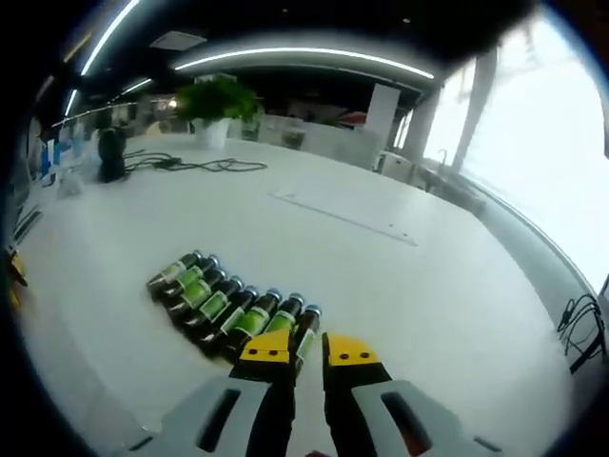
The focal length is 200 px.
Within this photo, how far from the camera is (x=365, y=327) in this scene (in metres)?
0.166

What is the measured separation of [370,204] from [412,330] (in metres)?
0.327

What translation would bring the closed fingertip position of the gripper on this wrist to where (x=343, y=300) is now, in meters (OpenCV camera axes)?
(0.018, 0.012, 0.064)

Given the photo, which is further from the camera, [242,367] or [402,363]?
[402,363]

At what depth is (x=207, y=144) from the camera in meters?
0.661

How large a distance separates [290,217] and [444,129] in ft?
10.336

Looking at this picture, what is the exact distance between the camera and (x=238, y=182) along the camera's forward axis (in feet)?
1.322

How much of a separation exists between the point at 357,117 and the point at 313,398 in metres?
5.195

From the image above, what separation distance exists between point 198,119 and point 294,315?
0.781 metres

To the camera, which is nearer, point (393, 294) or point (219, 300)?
point (219, 300)

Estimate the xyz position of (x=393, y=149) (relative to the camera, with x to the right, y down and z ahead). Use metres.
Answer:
(1.982, -2.093, 4.418)

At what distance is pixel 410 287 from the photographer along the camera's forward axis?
0.227 m

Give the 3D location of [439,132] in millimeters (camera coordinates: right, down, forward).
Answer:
(1994, -1595, 2451)

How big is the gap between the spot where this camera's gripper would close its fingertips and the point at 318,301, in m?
0.058

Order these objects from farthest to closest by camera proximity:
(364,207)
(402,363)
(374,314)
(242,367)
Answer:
(364,207) → (374,314) → (402,363) → (242,367)

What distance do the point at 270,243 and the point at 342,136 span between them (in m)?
1.290

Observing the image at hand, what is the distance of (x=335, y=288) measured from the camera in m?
0.204

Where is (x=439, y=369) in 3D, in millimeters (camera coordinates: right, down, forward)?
(116, 127, 127)

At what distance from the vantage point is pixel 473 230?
1.667ft

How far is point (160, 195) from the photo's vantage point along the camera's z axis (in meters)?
0.290

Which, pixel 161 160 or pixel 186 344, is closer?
pixel 186 344

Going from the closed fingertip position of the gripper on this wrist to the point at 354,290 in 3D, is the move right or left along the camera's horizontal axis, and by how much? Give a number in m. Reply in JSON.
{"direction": "right", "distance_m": 0.032}

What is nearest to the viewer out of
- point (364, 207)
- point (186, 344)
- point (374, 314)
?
point (186, 344)

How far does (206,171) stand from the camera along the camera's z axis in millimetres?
433

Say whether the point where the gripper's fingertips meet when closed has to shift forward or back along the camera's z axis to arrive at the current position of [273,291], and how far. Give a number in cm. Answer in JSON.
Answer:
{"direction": "forward", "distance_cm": 3.5}

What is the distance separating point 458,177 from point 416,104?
11.679 ft

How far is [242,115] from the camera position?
25.29 inches
